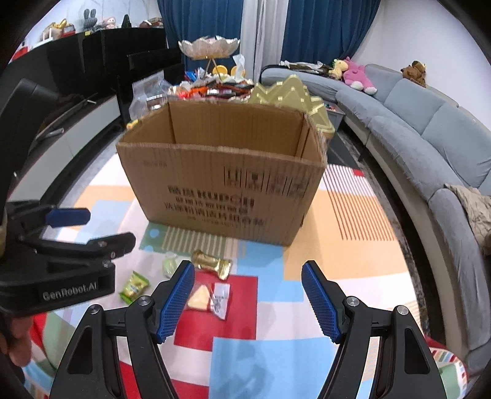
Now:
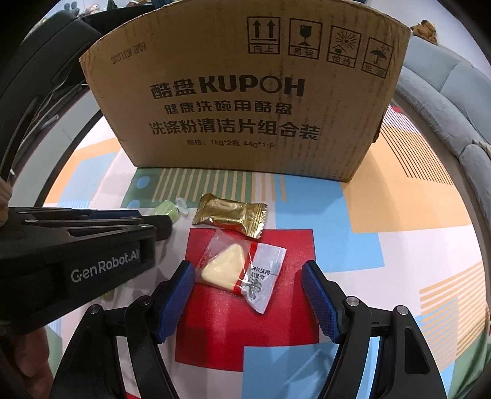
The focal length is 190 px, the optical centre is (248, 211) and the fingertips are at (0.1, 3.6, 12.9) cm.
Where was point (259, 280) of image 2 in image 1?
[223, 301]
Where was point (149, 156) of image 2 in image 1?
[159, 216]
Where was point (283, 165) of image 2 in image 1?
[245, 236]
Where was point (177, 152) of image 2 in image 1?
[179, 219]
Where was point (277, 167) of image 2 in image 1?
[241, 236]
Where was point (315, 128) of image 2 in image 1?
[261, 221]
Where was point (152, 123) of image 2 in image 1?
[166, 203]
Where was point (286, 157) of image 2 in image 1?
[246, 232]
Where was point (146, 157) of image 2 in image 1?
[156, 216]
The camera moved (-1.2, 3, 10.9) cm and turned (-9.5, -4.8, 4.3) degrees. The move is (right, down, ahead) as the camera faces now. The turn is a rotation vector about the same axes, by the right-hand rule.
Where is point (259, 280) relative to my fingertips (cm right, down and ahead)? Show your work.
In image 1: (223, 301)
Lens distortion: too large to triangulate
Depth ≈ 11.5 cm
Right of the camera ≈ 0.7 cm
Down from the camera ≈ 4.4 cm
From the fingertips = (right, down, depth) − fingertips = (0.7, 4.4, 11.5) − (0.1, 3.6, 12.9) = (0.6, 0.8, -1.4) cm
Between the fingers? yes
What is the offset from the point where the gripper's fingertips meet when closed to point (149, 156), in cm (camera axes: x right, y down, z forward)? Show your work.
In image 1: (159, 216)
Lens distortion: too large to triangulate
Depth ≈ 16.8 cm
Right of the camera ≈ -10.0 cm
Down from the camera ≈ -5.6 cm
From the fingertips = (right, down, depth) − fingertips = (-10.0, -5.6, 16.8) − (0.1, 3.6, 12.9) = (-10.1, -9.2, 3.9) cm
Between the fingers? no
